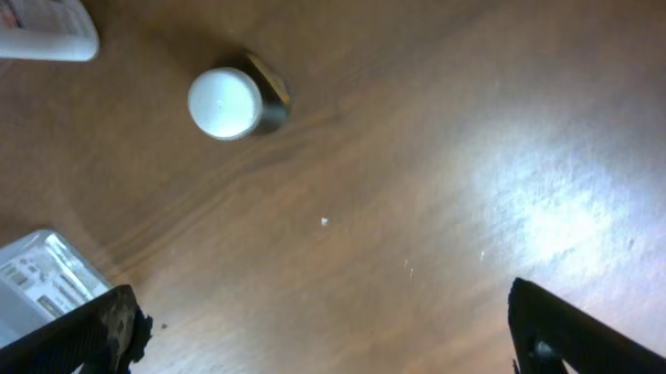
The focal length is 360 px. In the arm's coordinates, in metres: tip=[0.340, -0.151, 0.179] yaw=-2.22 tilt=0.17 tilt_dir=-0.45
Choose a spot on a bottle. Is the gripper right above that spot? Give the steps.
Bottle: at (23, 17)
Where the gripper would land: (318, 155)
Gap right in the picture ≈ -0.160 m
Gap up in the picture ≈ 0.090 m
Picture right, in the arm's axes = (cos(yaw), sin(yaw)) = (cos(-2.22), sin(-2.22)) = (-0.605, -0.797)
Picture up, in the arm's axes = (-sin(yaw), cos(yaw)) = (0.797, -0.605)
Move = gap right × picture right + gap up × picture up = -0.160 × (-0.605, -0.797) + 0.090 × (0.797, -0.605) = (0.169, 0.073) m
New position = tip + move = (0.340, -0.151) + (0.169, 0.073) = (0.509, -0.078) m
Length of the move = √(0.169² + 0.073²) = 0.184 m
Lined up (within 0.02 m)? 0.184 ≥ 0.02, so no
